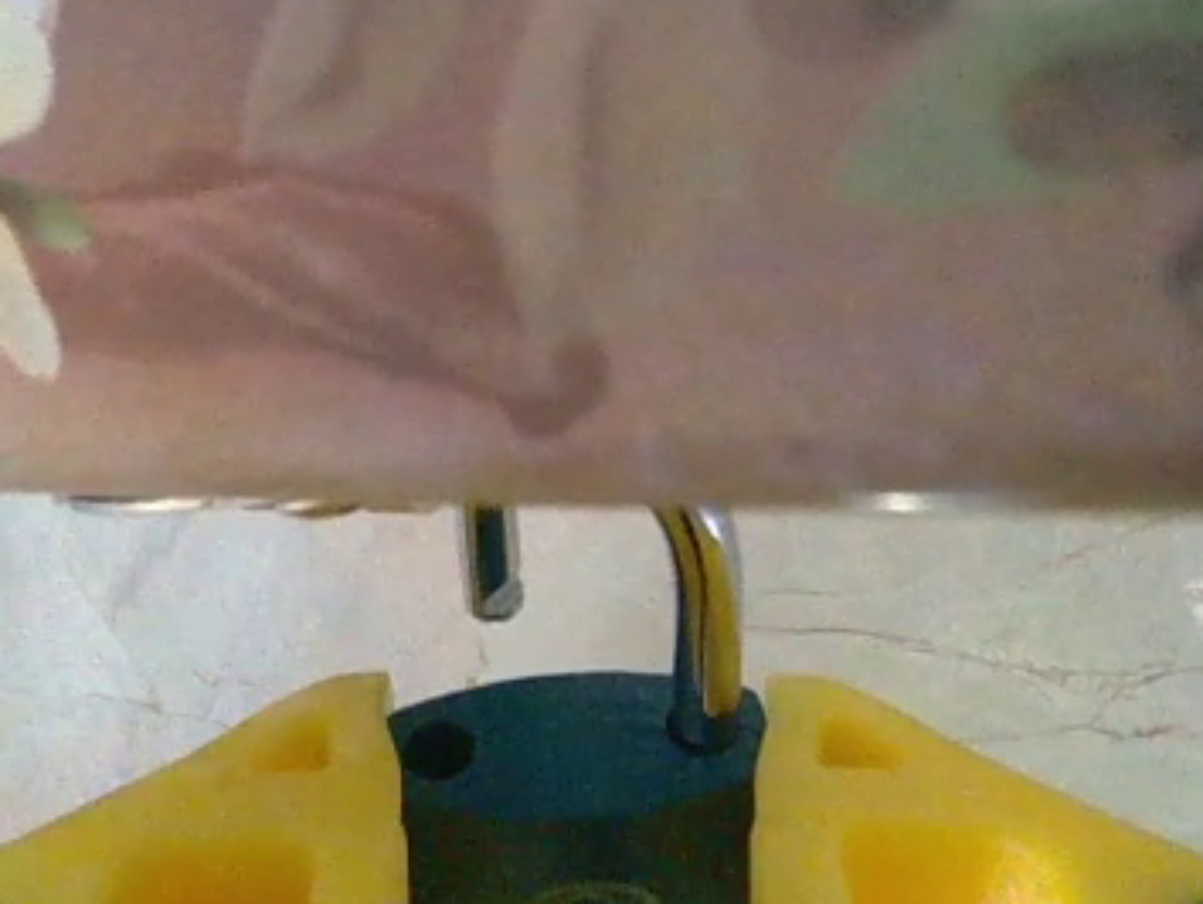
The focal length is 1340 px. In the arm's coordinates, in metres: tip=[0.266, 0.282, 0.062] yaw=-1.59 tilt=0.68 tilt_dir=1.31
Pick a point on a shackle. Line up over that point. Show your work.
Shackle: at (701, 610)
Going straight down, the gripper lands at: (896, 488)
Offset right in the image ~ 0.011 m (measured parallel to the ground, though from here the point appears left of the landing spot)
Offset up in the image ~ 0.017 m (measured parallel to the ground, though from here the point appears below the landing spot)
Image right, in the arm's axes = (cos(yaw), sin(yaw)) = (cos(-1.59), sin(-1.59)) = (-0.019, -1.000)
Image up, in the arm's axes = (-sin(yaw), cos(yaw)) = (1.000, -0.019)
Move = offset right * image right + offset up * image up = 0.011 * (-0.019, -1.000) + 0.017 * (1.000, -0.019) = (0.017, -0.011) m
Goal = tip + move = (0.266, 0.282) + (0.017, -0.011) = (0.283, 0.271) m
Length of the move = sqrt(0.017**2 + (-0.011)**2) = 0.02025 m
Lined up already (within 0.02 m)? 0.02025 >= 0.02, so no
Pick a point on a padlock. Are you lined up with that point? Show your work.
Padlock: at (579, 898)
Going straight down, the gripper lands at: (896, 488)
Offset right in the image ~ 0.010 m (measured parallel to the ground, though from here the point appears left of the landing spot)
Offset up in the image ~ 0.004 m
Image right, in the arm's axes = (cos(yaw), sin(yaw)) = (cos(-1.59), sin(-1.59)) = (-0.019, -1.000)
Image up, in the arm's axes = (-sin(yaw), cos(yaw)) = (1.000, -0.019)
Move = offset right * image right + offset up * image up = 0.010 * (-0.019, -1.000) + 0.004 * (1.000, -0.019) = (0.004, -0.010) m
Goal = tip + move = (0.266, 0.282) + (0.004, -0.010) = (0.270, 0.272) m
Length of the move = sqrt(0.004**2 + (-0.010)**2) = 0.011 m
Lined up (within 0.02 m)? 0.011 < 0.02, so yes
